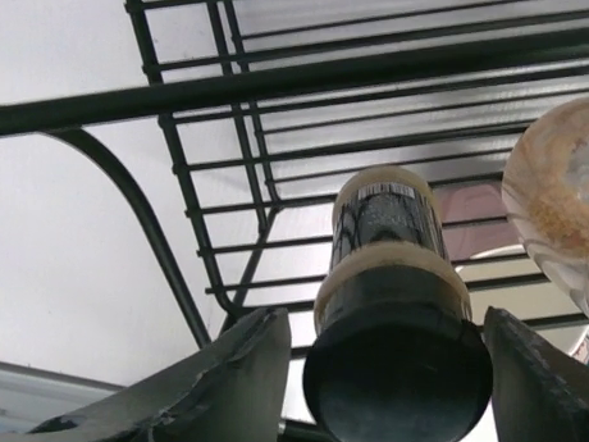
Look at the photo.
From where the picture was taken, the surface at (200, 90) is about 3.8 inches away.
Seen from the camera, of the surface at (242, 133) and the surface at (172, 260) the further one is the surface at (242, 133).
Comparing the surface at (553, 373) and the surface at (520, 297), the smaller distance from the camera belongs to the surface at (553, 373).
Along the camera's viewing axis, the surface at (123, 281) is 16.1 inches out.
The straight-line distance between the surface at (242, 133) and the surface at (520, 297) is 7.5 inches.
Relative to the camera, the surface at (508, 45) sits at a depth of 3.4 inches.
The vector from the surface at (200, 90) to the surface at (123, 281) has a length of 13.2 inches.
